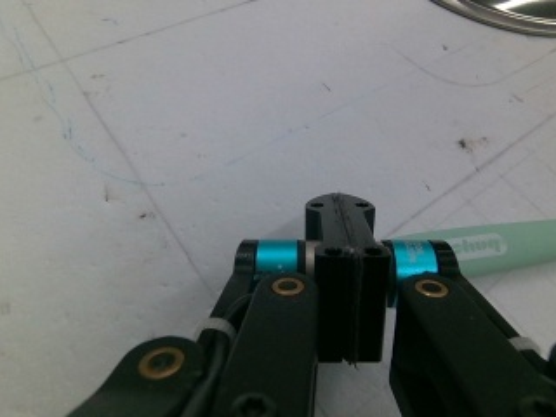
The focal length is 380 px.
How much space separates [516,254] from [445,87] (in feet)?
0.256

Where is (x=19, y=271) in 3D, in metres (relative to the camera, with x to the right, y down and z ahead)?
(-0.068, 0.017, 0.103)

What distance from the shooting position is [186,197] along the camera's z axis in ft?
0.388

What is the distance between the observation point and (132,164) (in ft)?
0.406

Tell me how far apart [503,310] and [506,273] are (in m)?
0.012

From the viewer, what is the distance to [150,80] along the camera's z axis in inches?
5.68

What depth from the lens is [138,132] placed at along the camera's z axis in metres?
0.130

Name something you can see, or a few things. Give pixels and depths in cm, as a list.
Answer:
- green handle (539,238): 11.1 cm

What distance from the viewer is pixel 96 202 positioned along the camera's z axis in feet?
0.379

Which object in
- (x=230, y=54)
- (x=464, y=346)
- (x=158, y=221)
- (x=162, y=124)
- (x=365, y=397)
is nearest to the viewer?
(x=464, y=346)

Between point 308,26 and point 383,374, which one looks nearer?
point 383,374

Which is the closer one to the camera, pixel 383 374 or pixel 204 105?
pixel 383 374

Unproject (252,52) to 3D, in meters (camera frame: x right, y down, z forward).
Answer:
(-0.010, -0.065, 0.157)

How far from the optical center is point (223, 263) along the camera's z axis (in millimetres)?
107

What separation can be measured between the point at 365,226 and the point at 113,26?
0.142 m

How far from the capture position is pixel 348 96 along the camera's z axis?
146 millimetres

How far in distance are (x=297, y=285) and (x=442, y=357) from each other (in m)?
0.025

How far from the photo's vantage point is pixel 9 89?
0.451 ft
